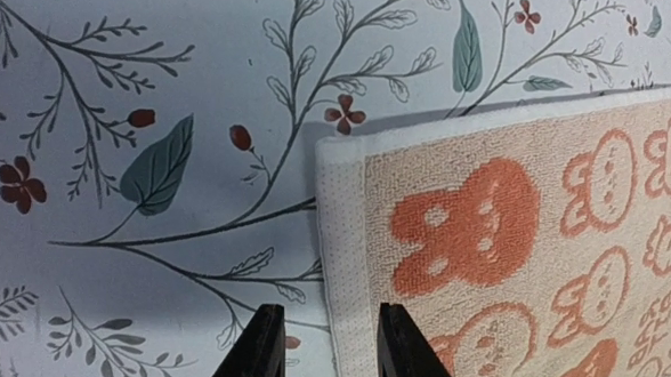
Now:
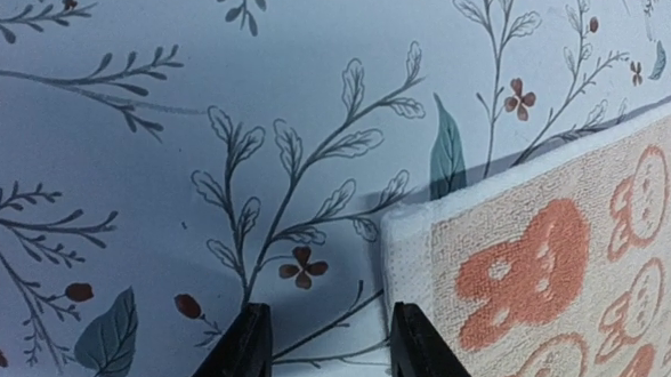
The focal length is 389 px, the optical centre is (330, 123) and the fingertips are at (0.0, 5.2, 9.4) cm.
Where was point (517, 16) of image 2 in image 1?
out of view
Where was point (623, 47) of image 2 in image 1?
[620, 0]
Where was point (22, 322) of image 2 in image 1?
[75, 150]
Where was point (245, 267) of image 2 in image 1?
[297, 106]
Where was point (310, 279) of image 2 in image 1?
[350, 126]
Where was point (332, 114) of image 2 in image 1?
out of view
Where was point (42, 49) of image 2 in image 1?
out of view
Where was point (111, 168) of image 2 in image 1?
[196, 10]
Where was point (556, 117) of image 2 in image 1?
[558, 38]
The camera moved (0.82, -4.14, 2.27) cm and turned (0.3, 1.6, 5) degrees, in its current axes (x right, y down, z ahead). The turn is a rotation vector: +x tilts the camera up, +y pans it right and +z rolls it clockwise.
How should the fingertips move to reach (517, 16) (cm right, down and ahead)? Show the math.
Same point in image 1: out of view, so can't triangulate
Estimated depth ≈ 12.1 cm
Right of the camera ≈ 6.5 cm
Down from the camera ≈ -3.7 cm
Offset = (right, down, depth) − fingertips = (6.5, -3.7, 12.1) − (0.0, 5.2, 9.4) = (6.5, -8.9, 2.7) cm
Between the fingers? no
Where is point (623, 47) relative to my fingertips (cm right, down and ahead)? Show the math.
Same point in image 1: (620, 0)
Lens distortion: too large to triangulate
Estimated depth ≈ 13.9 cm
Right of the camera ≈ 13.2 cm
Down from the camera ≈ -3.4 cm
Offset = (right, down, depth) − fingertips = (13.2, -3.4, 13.9) − (0.0, 5.2, 9.4) = (13.2, -8.6, 4.5) cm
Between the fingers? no
